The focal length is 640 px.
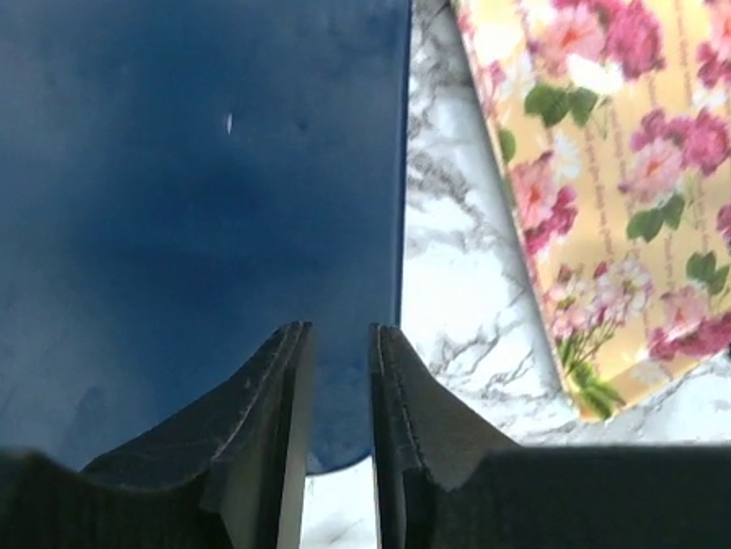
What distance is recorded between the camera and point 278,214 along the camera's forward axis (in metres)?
0.198

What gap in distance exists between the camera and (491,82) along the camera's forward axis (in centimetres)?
27.0

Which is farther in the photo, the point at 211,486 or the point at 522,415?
the point at 522,415

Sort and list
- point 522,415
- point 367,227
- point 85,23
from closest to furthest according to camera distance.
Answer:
point 85,23 < point 367,227 < point 522,415

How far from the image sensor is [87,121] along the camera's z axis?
0.166 metres

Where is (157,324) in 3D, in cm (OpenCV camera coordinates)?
(-6.1, 1.4, 18.8)

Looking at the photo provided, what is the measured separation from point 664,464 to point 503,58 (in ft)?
0.851

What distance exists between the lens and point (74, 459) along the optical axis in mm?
192

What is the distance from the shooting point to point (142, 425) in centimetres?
19.5

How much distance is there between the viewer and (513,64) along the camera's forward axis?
27.0 cm

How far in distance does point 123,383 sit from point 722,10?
30.6cm

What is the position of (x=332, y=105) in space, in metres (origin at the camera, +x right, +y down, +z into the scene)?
(-0.010, -0.051, 0.192)

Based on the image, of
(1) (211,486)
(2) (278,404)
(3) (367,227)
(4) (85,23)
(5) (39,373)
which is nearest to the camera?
(1) (211,486)

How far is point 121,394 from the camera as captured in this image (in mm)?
190

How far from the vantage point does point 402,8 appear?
0.617ft

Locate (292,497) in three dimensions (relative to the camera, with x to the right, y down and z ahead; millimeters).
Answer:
(-14, 44, 128)

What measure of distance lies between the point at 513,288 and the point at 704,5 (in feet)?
0.521

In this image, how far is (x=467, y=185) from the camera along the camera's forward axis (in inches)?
11.27

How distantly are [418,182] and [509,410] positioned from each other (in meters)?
0.138

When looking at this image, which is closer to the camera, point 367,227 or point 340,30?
point 340,30

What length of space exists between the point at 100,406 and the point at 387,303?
9.4cm

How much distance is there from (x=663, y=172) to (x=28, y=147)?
280mm

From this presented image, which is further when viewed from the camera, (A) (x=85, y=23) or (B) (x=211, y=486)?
(A) (x=85, y=23)
